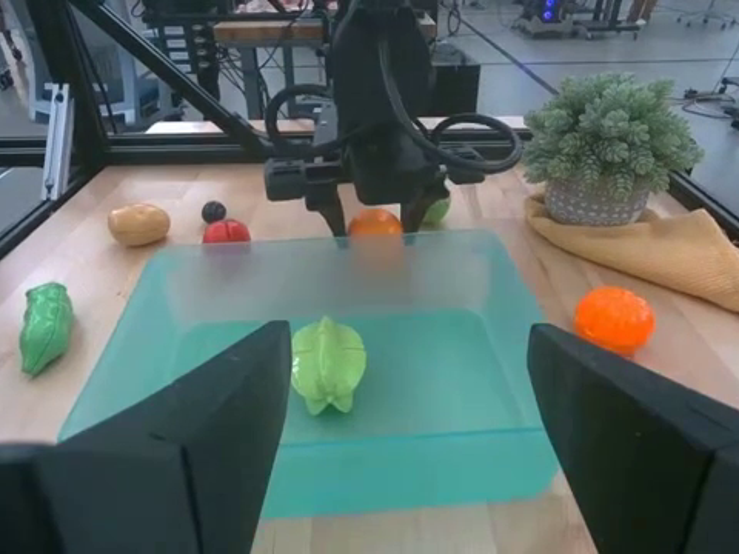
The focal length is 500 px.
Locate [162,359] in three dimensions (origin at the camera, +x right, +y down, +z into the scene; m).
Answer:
(-0.144, 0.057, 0.344)

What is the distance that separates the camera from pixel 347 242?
1.215 feet

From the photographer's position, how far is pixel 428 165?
363 millimetres

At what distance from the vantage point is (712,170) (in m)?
2.630

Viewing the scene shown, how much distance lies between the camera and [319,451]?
22.3 centimetres

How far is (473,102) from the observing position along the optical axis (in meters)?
2.411

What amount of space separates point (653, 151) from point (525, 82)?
3.574 metres

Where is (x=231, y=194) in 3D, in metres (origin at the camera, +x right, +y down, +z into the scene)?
(-0.163, -0.098, 0.590)

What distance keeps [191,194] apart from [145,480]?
1.920 feet

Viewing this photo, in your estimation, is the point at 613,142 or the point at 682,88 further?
the point at 682,88

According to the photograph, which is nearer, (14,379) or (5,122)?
(14,379)

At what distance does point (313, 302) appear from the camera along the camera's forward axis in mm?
393

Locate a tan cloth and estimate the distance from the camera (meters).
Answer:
(672,254), 0.429 meters

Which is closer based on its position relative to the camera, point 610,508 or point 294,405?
point 610,508

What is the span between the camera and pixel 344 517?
262mm

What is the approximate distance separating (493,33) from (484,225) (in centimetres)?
494.4

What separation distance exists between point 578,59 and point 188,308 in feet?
14.716

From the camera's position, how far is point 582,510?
8.8 cm
